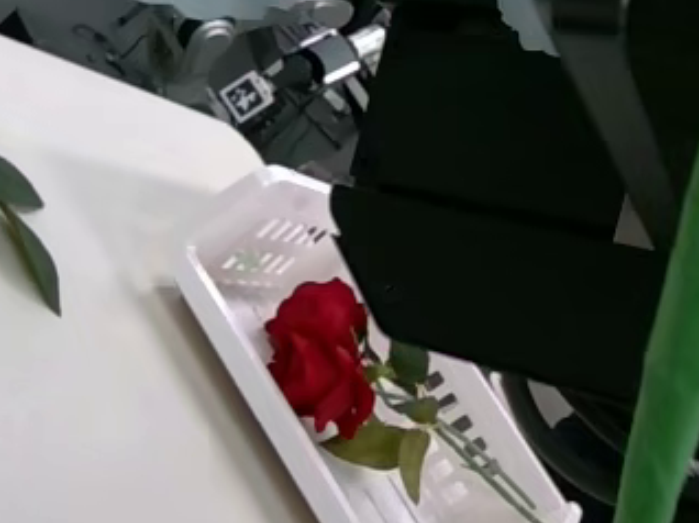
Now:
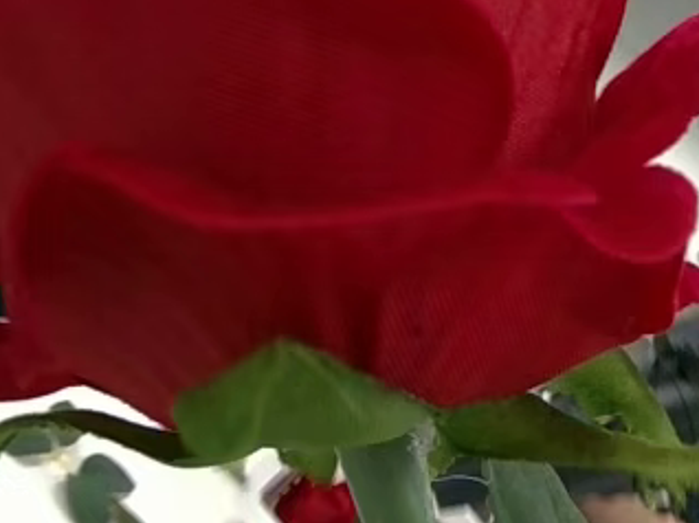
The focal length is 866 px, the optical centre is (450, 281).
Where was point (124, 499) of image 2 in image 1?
[21, 213]
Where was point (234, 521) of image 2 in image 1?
[162, 278]
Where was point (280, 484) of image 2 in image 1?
[224, 243]
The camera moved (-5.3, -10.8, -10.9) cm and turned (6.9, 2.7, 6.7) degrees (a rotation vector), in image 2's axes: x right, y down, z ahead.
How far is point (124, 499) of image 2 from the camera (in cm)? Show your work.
Same point in image 1: (21, 213)
Lens distortion: small
With the camera's turn undone = (21, 213) rotated by (-6.9, -2.7, -6.7) degrees = (-31, 371)
Shift in x = -31 − 124 = -155 px
Pixels from centre = -31 − 450 = -481 px
Depth = (focal length × move right − pixels from centre × move ahead) ÷ shift = (866 × (-5.3) − (-481) × (-10.9)) ÷ (-155) = (-4589.8 − 5242.9) ÷ (-155) = -9832.7 ÷ (-155) = 63.4 cm
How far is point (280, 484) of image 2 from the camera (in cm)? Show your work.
Same point in image 1: (224, 243)
Lens distortion: small
With the camera's turn undone = (224, 243) rotated by (-6.9, -2.7, -6.7) degrees = (182, 377)
Shift in y = 377 − 484 = -107 px
Pixels from centre = 377 − 281 = 96 px
Depth = (focal length × move down − pixels from centre × move ahead) ÷ shift = (866 × (-10.8) − 96 × (-10.9)) ÷ (-107) = (-9352.8 − (-1046.4)) ÷ (-107) = -8306.4 ÷ (-107) = 77.6 cm
